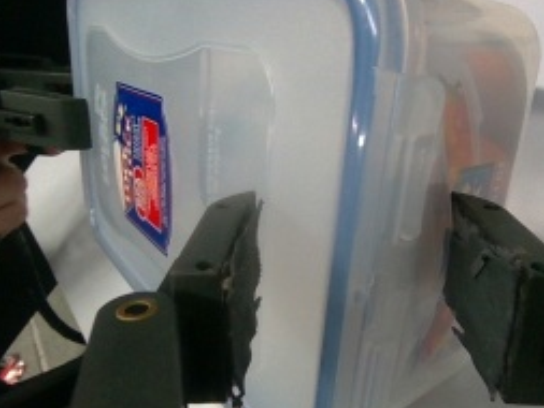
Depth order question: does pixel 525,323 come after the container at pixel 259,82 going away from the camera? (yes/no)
No.
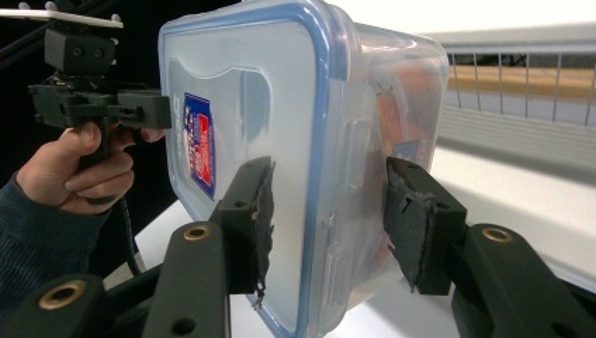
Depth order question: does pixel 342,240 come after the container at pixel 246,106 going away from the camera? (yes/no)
No.
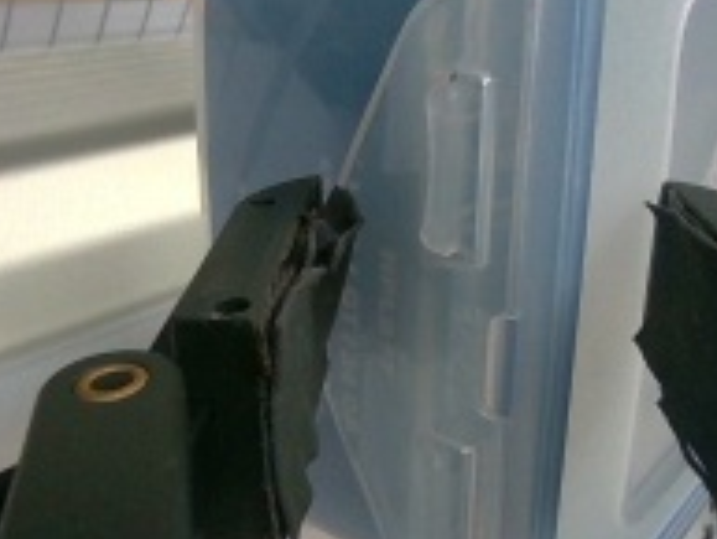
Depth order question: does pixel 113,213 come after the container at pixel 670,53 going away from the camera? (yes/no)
Yes.
